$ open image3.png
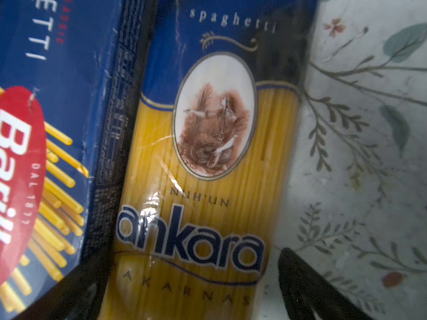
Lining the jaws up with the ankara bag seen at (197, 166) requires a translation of 0 inches to the right and 2 inches up.
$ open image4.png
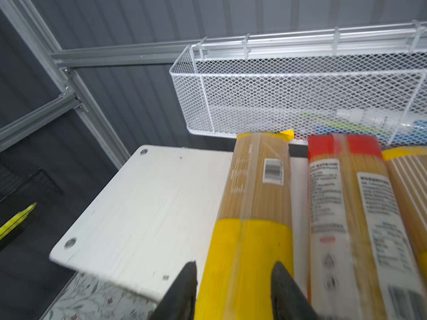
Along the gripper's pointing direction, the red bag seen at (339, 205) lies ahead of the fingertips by 3 inches.
